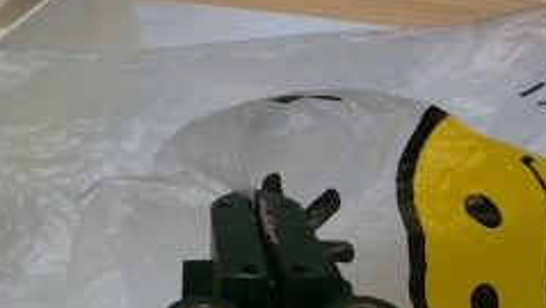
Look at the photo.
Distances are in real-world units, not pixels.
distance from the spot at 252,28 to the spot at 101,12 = 12.5 cm
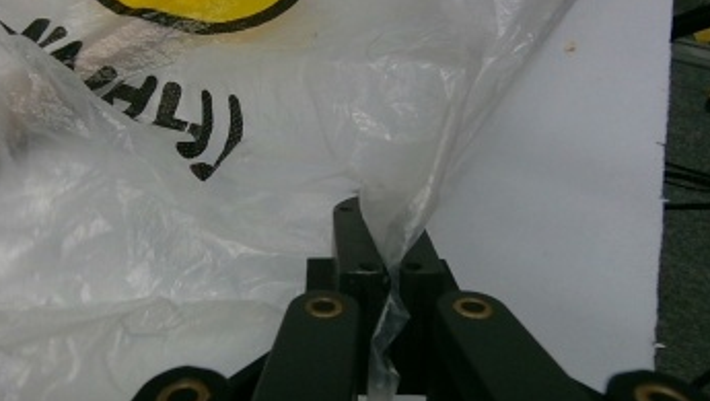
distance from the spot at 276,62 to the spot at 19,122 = 9.8 cm
